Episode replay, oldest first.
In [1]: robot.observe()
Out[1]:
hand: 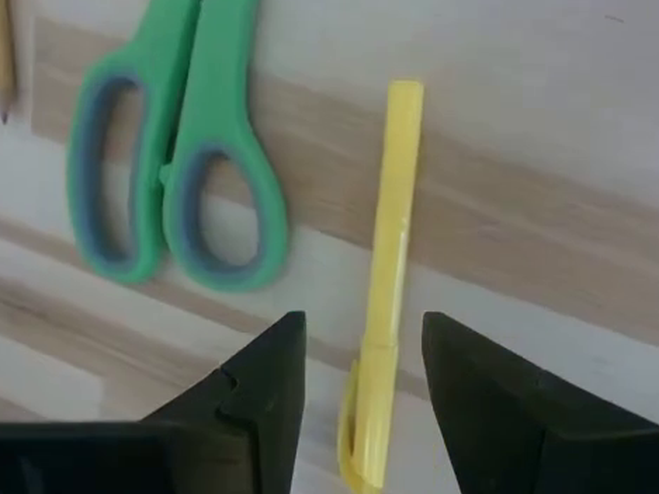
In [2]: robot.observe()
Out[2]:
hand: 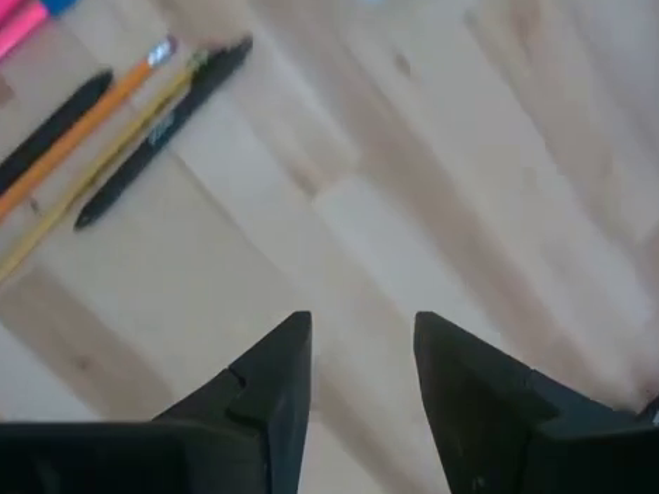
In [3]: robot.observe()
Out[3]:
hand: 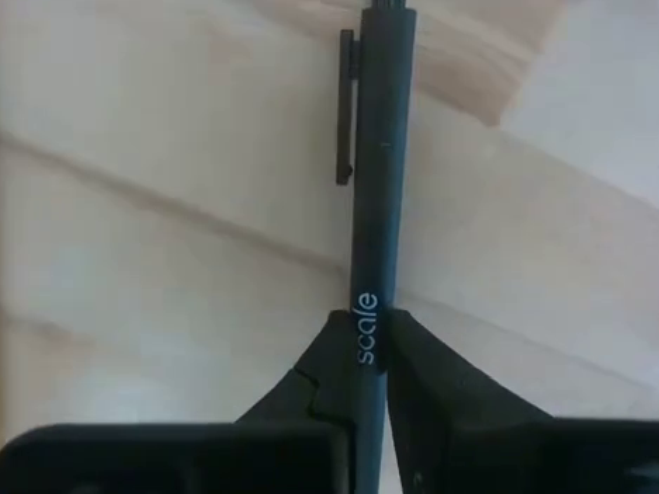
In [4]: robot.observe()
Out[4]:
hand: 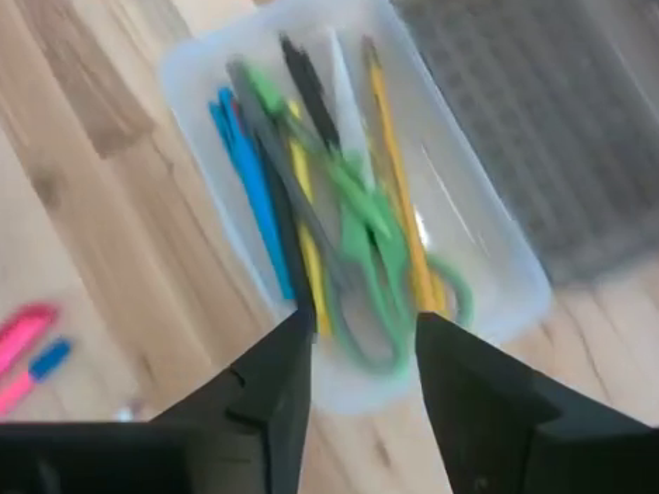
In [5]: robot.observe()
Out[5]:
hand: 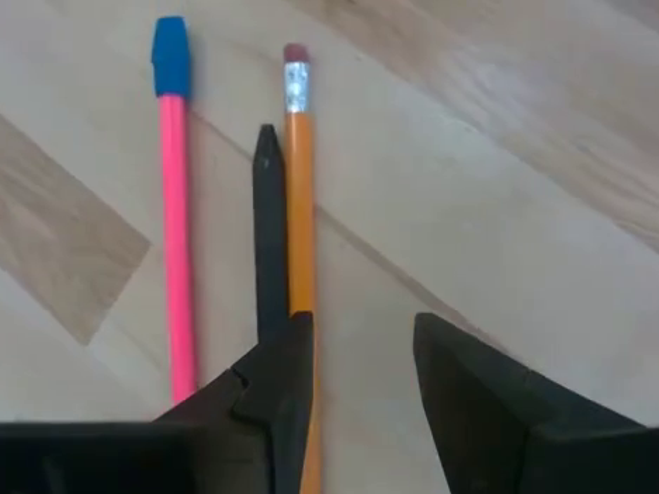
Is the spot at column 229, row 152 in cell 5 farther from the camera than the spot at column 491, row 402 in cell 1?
yes
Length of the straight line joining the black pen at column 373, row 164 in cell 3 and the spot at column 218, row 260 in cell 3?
0.046 m
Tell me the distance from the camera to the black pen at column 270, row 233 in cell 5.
0.138 m
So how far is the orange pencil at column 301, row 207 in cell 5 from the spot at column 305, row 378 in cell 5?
0.062 m
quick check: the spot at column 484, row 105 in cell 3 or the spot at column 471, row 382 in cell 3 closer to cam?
the spot at column 471, row 382 in cell 3
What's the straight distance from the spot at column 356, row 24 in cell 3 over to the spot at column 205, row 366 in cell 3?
0.092 m
